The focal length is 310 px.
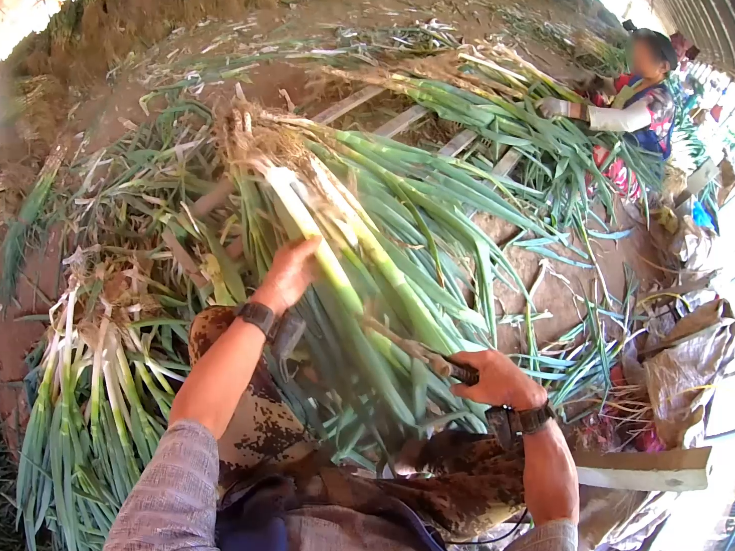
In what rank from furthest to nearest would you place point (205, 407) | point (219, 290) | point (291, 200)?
point (219, 290), point (291, 200), point (205, 407)

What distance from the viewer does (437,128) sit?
1.305m

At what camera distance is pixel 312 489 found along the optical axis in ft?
1.261

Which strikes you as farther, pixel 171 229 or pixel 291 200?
pixel 171 229

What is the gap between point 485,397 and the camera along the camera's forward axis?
391mm

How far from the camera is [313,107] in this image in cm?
128.2

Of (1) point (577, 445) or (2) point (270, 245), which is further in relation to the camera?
(1) point (577, 445)

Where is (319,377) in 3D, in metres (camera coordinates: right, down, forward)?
(-0.097, 0.207, 0.598)

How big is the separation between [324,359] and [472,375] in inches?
11.55

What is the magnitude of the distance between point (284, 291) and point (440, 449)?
1.639ft

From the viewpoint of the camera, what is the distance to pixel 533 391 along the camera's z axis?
367 millimetres

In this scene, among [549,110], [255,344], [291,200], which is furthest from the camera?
[549,110]

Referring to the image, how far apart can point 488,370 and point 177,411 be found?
42.5 centimetres

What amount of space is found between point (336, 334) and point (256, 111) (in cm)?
67.7

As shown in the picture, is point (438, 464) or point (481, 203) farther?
point (481, 203)

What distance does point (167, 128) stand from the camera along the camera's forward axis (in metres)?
1.136

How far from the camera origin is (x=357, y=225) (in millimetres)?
580

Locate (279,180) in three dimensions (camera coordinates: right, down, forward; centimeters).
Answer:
(-16.0, -17.3, 52.6)

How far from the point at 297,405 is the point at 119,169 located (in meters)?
1.339

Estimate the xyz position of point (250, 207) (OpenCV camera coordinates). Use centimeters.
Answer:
(-26.2, -15.3, 64.9)

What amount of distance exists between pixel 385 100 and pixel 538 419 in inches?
56.93

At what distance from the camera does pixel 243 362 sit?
393 mm

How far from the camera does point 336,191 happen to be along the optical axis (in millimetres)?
585
